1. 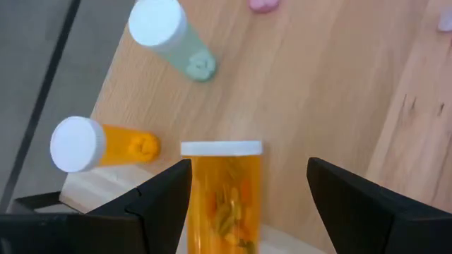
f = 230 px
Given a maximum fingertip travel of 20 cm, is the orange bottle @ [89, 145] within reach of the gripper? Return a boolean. True
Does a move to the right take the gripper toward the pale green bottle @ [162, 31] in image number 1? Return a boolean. False
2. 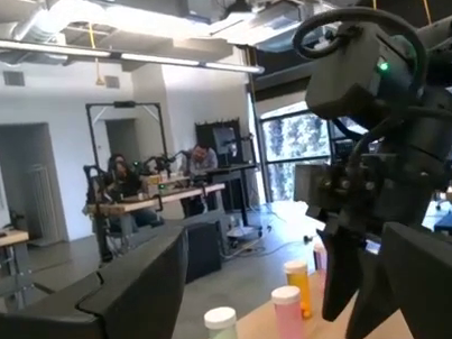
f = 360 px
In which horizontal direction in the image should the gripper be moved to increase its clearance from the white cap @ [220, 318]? Right.
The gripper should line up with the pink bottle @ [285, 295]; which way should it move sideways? Right.
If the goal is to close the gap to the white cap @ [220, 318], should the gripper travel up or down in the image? Down.
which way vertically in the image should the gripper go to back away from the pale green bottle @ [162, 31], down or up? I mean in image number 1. Down.
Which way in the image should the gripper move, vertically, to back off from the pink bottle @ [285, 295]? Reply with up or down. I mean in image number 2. Up.
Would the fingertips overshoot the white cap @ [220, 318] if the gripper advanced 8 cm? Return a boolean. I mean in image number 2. False
